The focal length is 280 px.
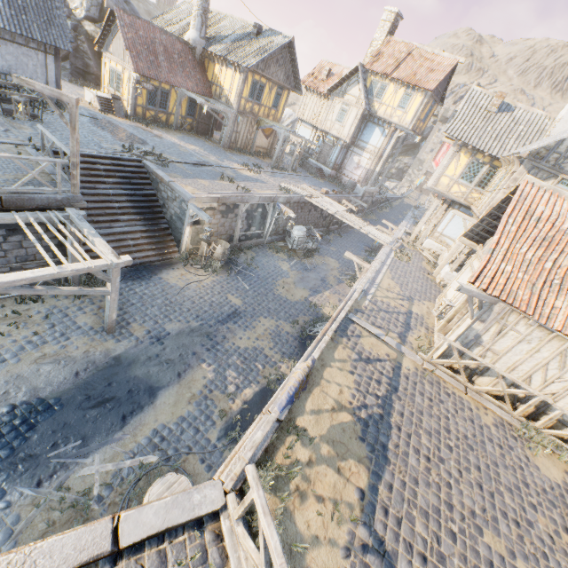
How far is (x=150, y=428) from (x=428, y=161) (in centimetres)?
6287

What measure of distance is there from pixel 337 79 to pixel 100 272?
32.1 meters

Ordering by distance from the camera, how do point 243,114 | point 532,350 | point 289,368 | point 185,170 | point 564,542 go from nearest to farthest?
1. point 564,542
2. point 532,350
3. point 289,368
4. point 185,170
5. point 243,114

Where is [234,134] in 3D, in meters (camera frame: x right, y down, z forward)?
(-4.12, -12.52, 23.78)

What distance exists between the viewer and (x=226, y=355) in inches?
427

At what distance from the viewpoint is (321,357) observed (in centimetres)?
780

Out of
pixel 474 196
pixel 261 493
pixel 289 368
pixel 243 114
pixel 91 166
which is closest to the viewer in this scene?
pixel 261 493

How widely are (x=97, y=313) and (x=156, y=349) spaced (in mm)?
2568

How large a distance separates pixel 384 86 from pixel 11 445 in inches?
1277

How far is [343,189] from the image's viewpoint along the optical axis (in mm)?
28656

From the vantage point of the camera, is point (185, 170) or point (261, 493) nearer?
point (261, 493)

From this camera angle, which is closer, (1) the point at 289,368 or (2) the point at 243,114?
(1) the point at 289,368

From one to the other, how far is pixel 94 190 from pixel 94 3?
21.1 meters

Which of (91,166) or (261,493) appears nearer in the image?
(261,493)

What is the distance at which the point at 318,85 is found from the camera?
3008 cm

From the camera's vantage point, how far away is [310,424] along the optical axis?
600cm

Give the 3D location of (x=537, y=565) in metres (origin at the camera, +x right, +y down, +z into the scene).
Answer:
(4.81, 5.35, 5.39)

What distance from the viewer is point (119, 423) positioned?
767 centimetres

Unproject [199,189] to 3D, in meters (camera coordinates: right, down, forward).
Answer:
(-4.31, -4.80, 14.43)

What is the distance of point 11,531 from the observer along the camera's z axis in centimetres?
552

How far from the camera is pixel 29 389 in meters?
7.54

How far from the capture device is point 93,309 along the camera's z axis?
405 inches

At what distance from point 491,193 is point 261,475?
1726cm
